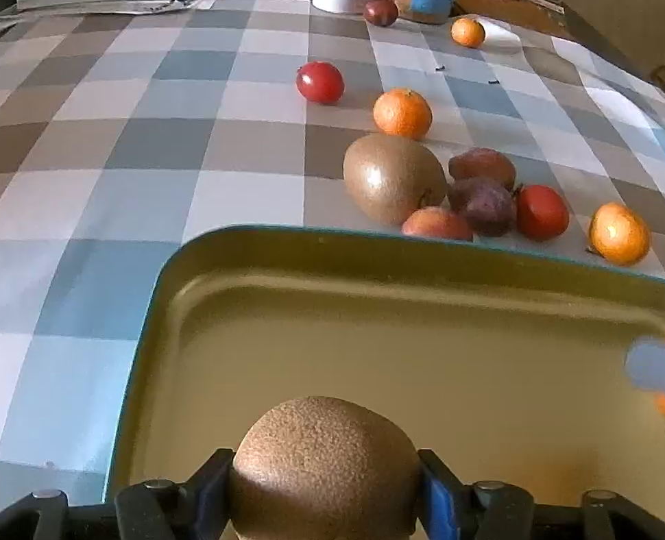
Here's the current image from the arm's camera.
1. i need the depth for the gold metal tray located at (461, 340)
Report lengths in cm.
24.5 centimetres
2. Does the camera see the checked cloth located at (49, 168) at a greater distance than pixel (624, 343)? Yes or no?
Yes
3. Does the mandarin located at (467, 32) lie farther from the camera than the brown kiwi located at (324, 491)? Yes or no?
Yes
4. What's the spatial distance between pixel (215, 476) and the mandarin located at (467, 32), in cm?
55.5 centimetres
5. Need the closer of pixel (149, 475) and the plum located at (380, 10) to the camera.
Pixel (149, 475)
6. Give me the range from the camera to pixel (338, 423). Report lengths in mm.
126 millimetres
